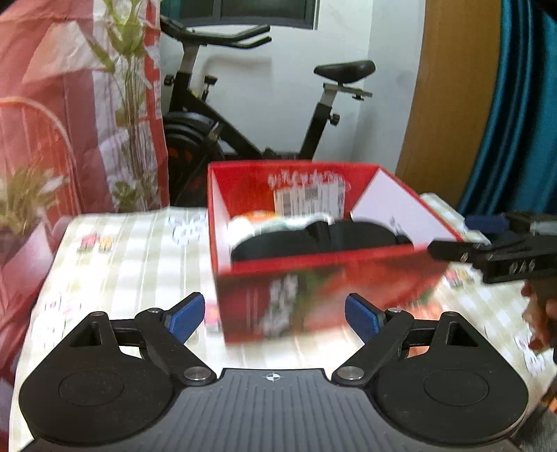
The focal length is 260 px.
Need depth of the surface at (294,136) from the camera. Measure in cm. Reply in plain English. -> 127.5 centimeters, roughly.
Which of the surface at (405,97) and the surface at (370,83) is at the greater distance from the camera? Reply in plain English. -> Probably the surface at (370,83).
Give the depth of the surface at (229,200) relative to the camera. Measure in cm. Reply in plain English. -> Depth: 41.4 centimeters.
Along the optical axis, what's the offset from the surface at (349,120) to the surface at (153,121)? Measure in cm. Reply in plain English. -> My estimate is -45.3 centimeters.
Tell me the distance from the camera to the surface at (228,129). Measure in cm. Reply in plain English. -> It's about 100.2 centimeters away.
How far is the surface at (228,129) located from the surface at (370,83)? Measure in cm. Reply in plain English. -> It comes to 71.1 centimeters.
